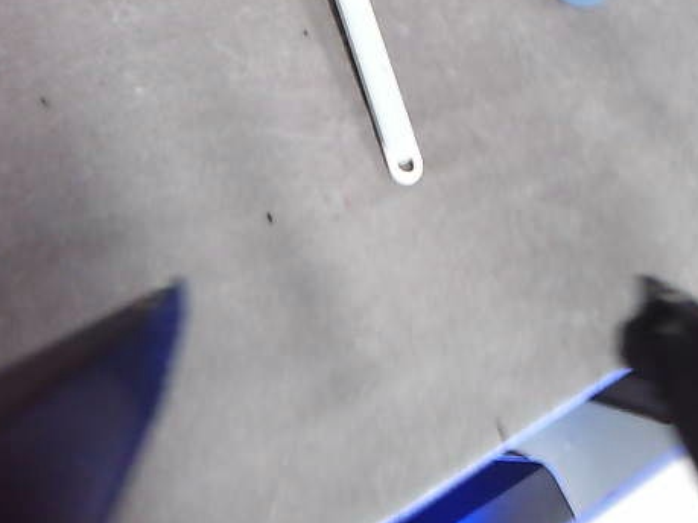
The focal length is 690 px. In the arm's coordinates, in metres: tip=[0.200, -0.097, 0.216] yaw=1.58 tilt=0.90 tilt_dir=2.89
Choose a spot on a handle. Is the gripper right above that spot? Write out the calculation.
Handle: at (380, 88)
Going straight down, the gripper lands at: (267, 441)
Gap right in the image ≈ 0.042 m
Gap up in the image ≈ 0.185 m
Image right, in the arm's axes = (cos(yaw), sin(yaw)) = (cos(1.58), sin(1.58)) = (-0.009, 1.000)
Image up, in the arm's axes = (-sin(yaw), cos(yaw)) = (-1.000, -0.009)
Move = gap right × image right + gap up × image up = 0.042 × (-0.009, 1.000) + 0.185 × (-1.000, -0.009) = (-0.185, 0.040) m
Target = tip + move = (0.200, -0.097) + (-0.185, 0.040) = (0.015, -0.057) m
Distance to move = √((-0.185)² + 0.040²) = 0.189 m
Lined up (within 0.02 m)? 0.189 ≥ 0.02, so no
